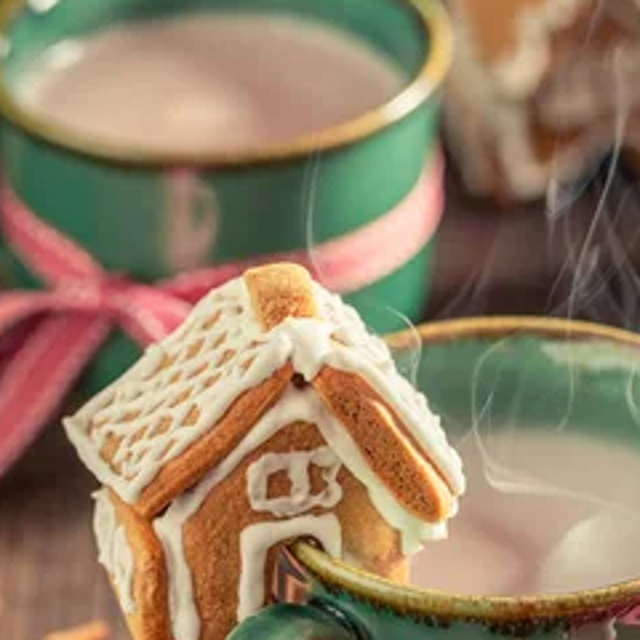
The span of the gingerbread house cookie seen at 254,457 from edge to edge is 0.061 m.
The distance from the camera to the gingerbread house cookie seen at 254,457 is 0.642 m.
